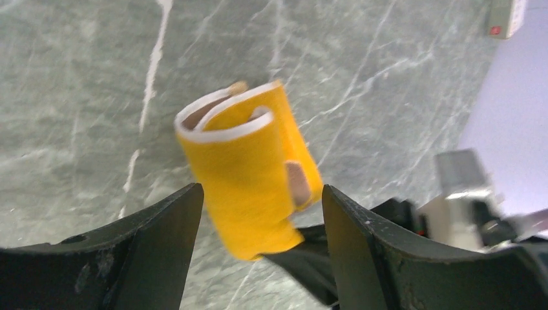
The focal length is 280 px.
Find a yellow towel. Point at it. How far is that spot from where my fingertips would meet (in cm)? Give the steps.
Where the fingertips would meet: pixel (261, 189), depth ≈ 14.9 cm
Yellow towel: pixel (254, 168), depth ≈ 18.6 cm
Forward = object depth - fingertip depth = 18.6 - 14.9 = 3.7 cm
Right of the fingertips ≈ -0.6 cm
Down from the fingertips ≈ -1.0 cm
Total distance = √(forward² + right² + down²) = √(3.7² + (-0.6)² + (-1.0)²) = 3.9 cm
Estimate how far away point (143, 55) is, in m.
0.172
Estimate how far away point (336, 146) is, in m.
0.320
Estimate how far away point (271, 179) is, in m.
0.194
